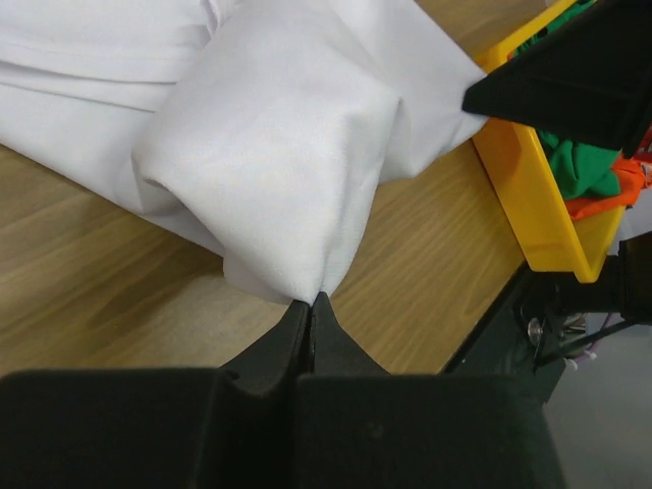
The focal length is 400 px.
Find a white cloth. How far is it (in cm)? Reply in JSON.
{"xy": [311, 102], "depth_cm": 15.4}
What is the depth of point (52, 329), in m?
0.174
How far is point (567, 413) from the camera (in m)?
1.374
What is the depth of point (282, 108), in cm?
15.0
